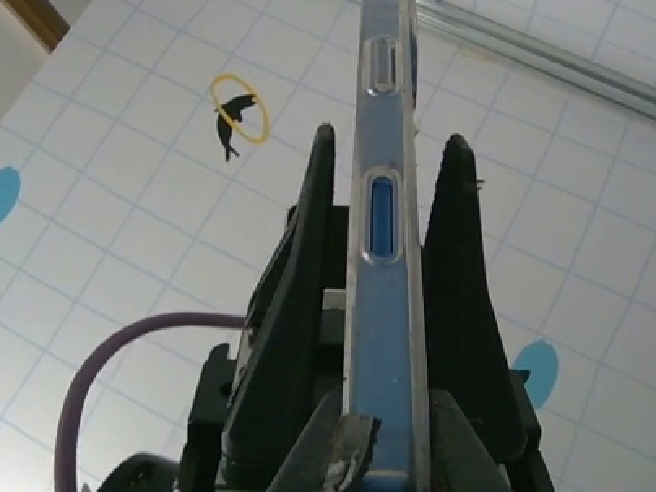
**Can you tell how far the spot at (65, 0) is from the camera? No need to be exact.**
2.18 m

**So how far away from us is the spot at (255, 349) in this picture? No need to be exact.**
0.16 m

**Given the spot at (400, 403) and the spot at (51, 296), return the one closer to the camera.**
the spot at (400, 403)

**Is the spot at (93, 83) in front of the spot at (395, 364), as seen from the camera?**
no

